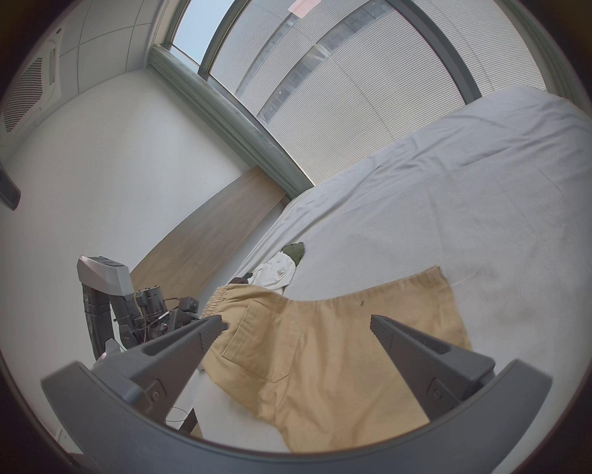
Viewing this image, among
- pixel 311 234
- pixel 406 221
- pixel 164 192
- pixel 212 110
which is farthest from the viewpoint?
pixel 212 110

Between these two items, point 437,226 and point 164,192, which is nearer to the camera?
point 437,226

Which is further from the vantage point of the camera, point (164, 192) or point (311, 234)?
point (164, 192)

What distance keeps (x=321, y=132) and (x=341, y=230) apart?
3.283 ft

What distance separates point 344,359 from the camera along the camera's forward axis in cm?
18.3

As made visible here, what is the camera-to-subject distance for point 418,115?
693 mm

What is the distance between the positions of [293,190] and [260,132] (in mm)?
585

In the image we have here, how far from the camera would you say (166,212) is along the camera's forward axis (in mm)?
905

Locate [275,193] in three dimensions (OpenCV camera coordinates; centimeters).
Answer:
(-17.8, -40.3, 142.0)

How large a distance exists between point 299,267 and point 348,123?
1.076m

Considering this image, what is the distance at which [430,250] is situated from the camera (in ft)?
0.715

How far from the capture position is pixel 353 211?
1.663 feet

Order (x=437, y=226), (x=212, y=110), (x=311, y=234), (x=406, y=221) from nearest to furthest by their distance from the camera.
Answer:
(x=437, y=226), (x=406, y=221), (x=311, y=234), (x=212, y=110)

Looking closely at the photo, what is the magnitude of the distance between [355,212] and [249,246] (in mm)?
890

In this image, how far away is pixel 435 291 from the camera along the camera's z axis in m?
0.159

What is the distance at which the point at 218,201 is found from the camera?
1.096m

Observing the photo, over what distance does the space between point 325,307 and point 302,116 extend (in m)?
1.322

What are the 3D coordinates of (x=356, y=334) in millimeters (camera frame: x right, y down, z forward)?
(93, 144, 209)

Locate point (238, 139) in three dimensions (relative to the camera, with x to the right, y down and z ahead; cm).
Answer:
(-50.0, -86.1, 122.7)

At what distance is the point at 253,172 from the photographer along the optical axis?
134.9 cm

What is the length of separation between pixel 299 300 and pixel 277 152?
4.047 ft

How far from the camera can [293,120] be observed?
3.664 ft
